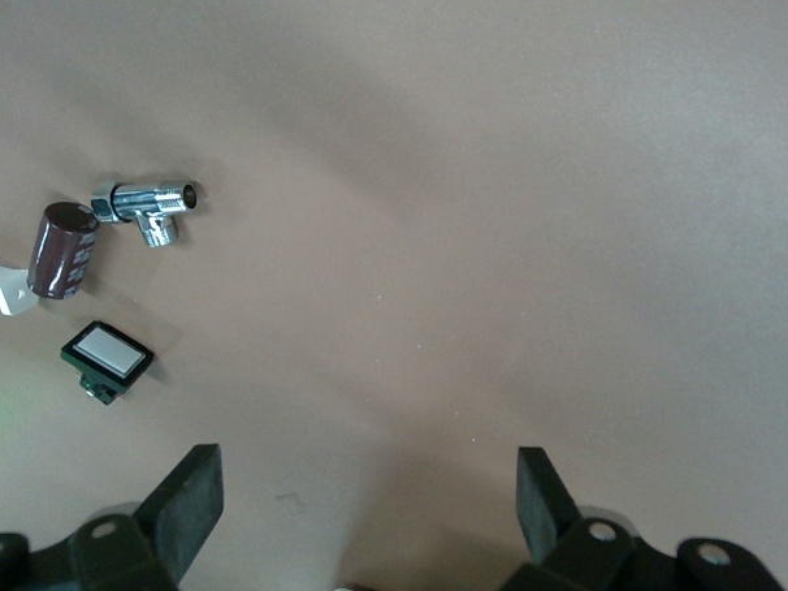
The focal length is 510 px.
How do I get my jaws over to the brown cylinder at [65, 251]? Need all three directions.
[1] 19.8 cm to the right, 6.9 cm up, 15.2 cm forward
[2] 19.8 cm to the right, 6.9 cm down, 15.2 cm forward
[3] 19.8 cm to the left, 6.9 cm up, 15.2 cm forward
[4] 19.8 cm to the left, 6.9 cm down, 15.2 cm forward
=> 3
Approach-axis distance from fingertips to the chrome fitting at [143, 203], please.
[1] 13.4 cm
[2] 28.2 cm
[3] 59.3 cm
=> 1
Along the approach axis only, how far from the fingertips to the small white-faced switch at [105, 361]?
[1] 45.6 cm
[2] 29.0 cm
[3] 71.9 cm
[4] 18.4 cm
=> 4
